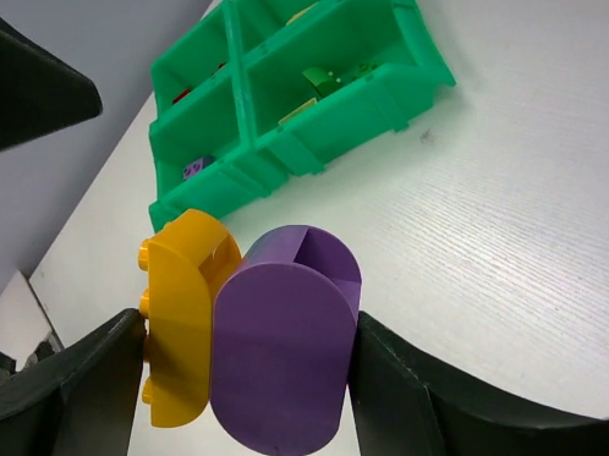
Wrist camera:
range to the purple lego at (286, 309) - 5 in
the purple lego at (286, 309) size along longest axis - 3 in
